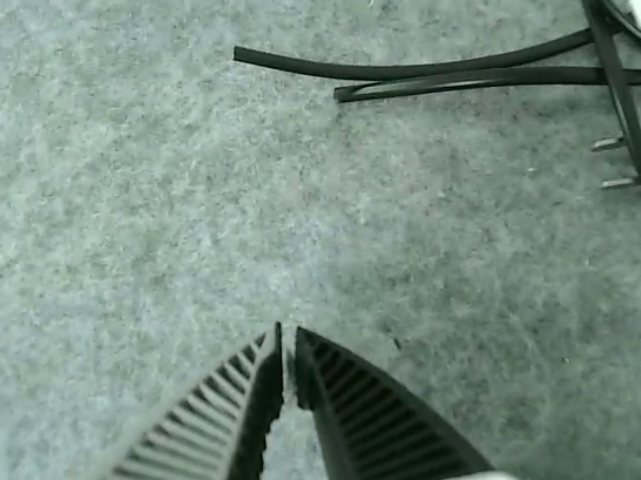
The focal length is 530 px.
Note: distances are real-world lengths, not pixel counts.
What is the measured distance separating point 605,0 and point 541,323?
10.2 centimetres

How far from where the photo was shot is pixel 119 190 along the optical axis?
199 millimetres

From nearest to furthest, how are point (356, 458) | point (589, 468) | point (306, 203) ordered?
point (356, 458)
point (589, 468)
point (306, 203)

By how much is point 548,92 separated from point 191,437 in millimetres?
154

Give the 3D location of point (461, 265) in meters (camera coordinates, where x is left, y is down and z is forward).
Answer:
(-0.045, 0.008, 0.166)

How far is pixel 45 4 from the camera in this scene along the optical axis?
0.761ft

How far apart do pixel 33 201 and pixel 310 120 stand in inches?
4.32

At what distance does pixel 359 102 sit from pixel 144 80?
85 mm

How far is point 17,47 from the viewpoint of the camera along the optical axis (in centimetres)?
22.9

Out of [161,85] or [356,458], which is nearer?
[356,458]

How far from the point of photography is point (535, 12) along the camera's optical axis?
0.604 ft

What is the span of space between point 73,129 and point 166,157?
42 millimetres

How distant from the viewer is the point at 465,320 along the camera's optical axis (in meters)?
0.16

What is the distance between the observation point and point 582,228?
0.16 metres

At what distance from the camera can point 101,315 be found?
0.19 m

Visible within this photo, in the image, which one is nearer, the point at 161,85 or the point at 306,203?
the point at 306,203

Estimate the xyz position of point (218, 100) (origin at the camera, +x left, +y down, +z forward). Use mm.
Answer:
(38, -52, 201)

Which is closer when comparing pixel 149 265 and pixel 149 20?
pixel 149 265

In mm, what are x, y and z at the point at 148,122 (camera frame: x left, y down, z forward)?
(65, -44, 205)

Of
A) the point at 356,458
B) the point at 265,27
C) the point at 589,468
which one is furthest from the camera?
the point at 265,27

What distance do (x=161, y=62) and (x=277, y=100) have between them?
51 millimetres

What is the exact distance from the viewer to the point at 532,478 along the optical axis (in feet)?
0.48

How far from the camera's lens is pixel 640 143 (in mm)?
152
